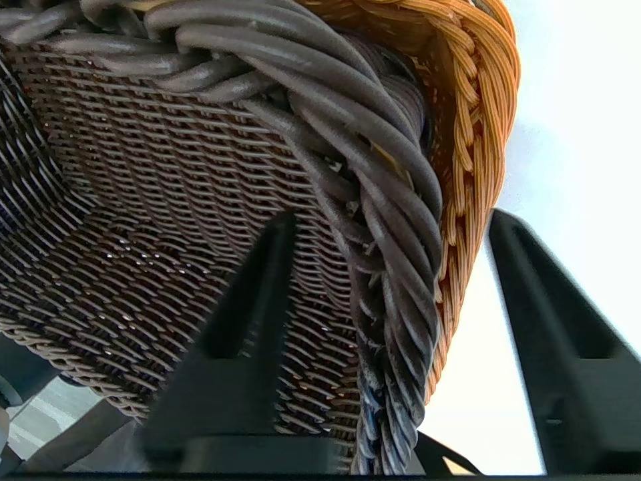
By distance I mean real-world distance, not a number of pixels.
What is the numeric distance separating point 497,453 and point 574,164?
0.872ft

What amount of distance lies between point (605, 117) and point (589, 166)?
28mm

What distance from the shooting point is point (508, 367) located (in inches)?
12.49

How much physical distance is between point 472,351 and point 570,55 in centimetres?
21.4

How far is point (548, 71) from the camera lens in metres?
0.22

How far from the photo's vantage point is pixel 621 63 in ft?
0.66

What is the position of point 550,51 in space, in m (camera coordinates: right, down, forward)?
(0.118, -0.097, 0.212)

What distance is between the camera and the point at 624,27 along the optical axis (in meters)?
0.19

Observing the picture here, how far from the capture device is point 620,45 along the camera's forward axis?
197 millimetres

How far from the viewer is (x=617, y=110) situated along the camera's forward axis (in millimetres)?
210

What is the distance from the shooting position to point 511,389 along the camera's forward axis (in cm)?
32.6

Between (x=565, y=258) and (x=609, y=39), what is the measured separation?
0.12 metres

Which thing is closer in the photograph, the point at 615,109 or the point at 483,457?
the point at 615,109

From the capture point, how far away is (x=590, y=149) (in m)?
0.22

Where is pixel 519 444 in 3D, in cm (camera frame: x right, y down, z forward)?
(16.8, 17.2, 34.9)

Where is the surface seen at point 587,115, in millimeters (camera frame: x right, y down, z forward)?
(141, -66, 218)

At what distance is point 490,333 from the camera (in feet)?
1.01

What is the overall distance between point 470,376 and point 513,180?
16.9 cm

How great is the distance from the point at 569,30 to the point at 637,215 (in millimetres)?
109
